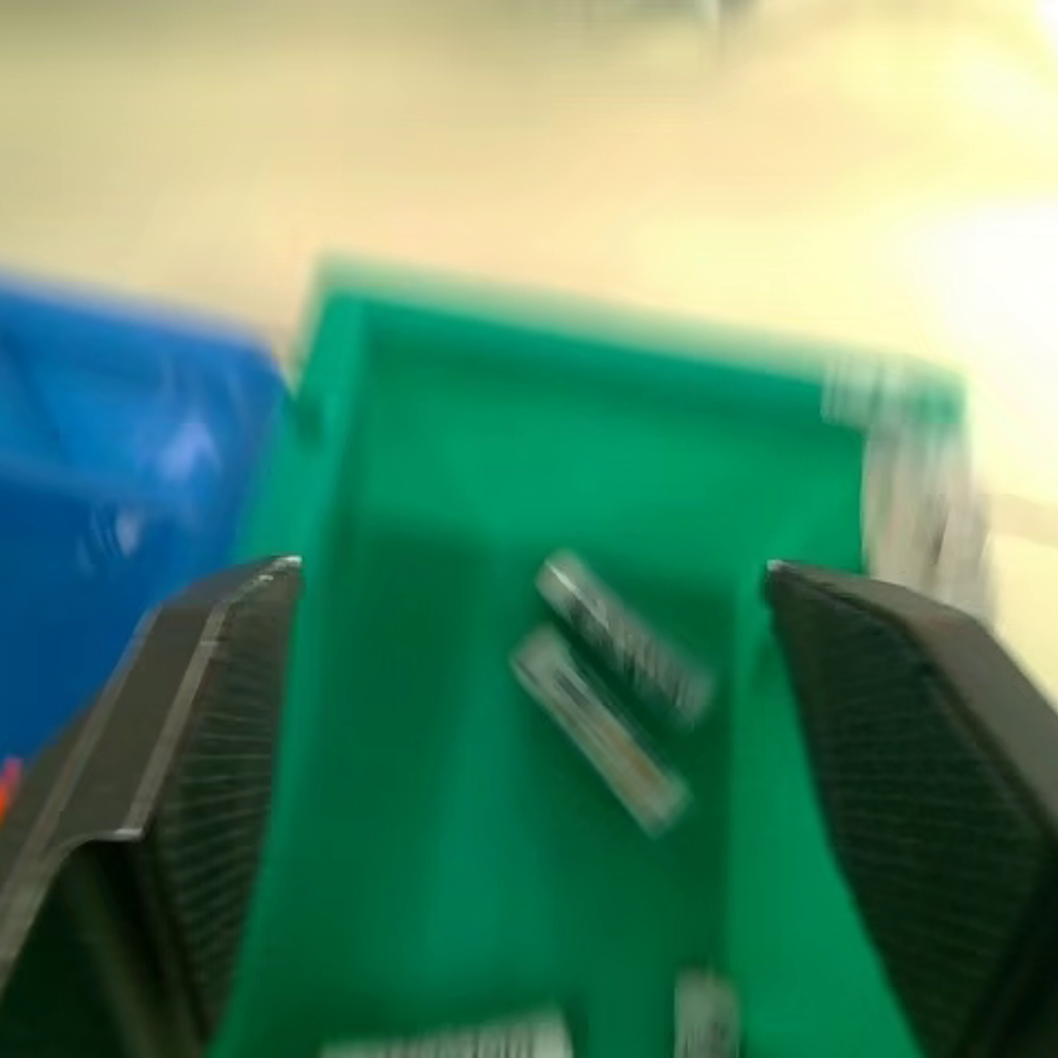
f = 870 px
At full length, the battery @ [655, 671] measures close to 2 in.
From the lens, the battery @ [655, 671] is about 8 in away.
